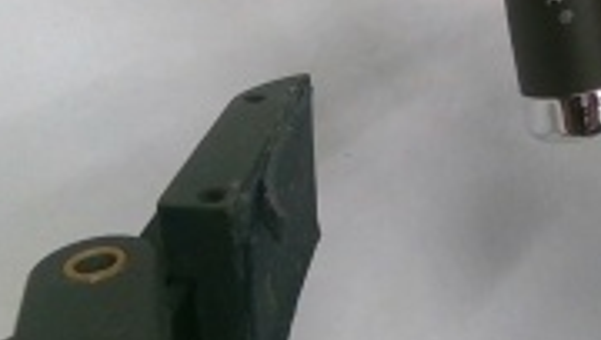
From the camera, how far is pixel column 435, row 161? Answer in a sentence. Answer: Pixel column 435, row 161 lies at roughly 196 mm from the camera.
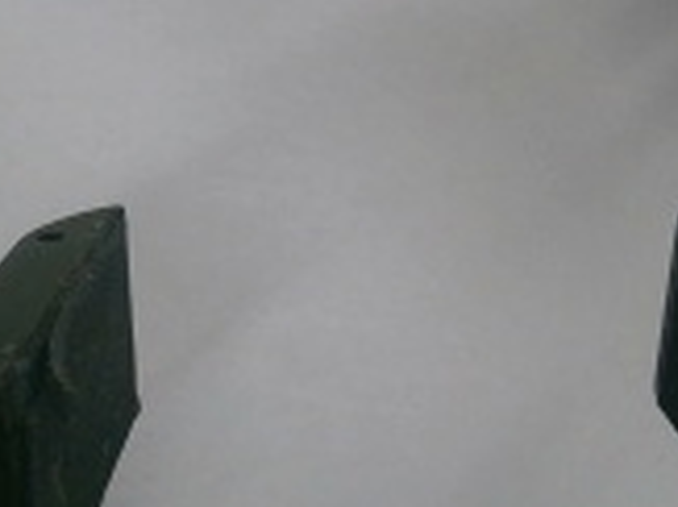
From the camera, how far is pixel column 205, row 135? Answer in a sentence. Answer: Pixel column 205, row 135 lies at roughly 177 mm from the camera.
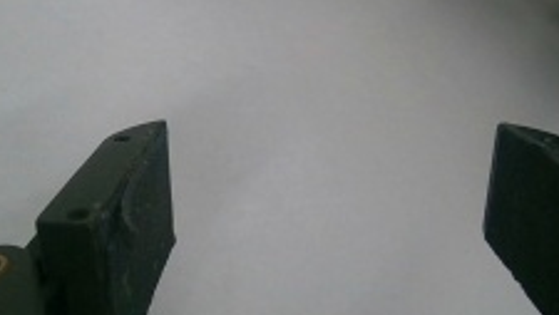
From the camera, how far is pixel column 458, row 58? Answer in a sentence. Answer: Pixel column 458, row 58 lies at roughly 244 mm from the camera.
